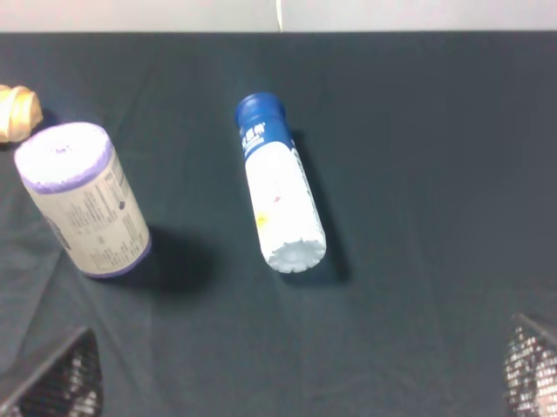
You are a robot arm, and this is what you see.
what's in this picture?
A blue and white bottle-shaped item, a white cylindrical container with a purple rim and part of a ridged tan object lie on a dark surface.
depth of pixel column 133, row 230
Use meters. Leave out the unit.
0.412
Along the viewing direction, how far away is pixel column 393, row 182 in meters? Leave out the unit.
0.485
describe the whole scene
A dark, slightly wrinkled surface fills most of the view, with a pale strip along the top. A white cylinder with purple edges and printed text is on the left, with a ridged tan item partly cut off behind it, and a blue and white bottle-shaped item lies near the middle. Dark speckled gripper tips show at the two lower corners, and the right side of the surface is mostly empty.
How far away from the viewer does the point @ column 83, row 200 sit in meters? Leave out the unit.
0.354
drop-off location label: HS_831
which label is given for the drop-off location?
The drop-off label is HS_831.
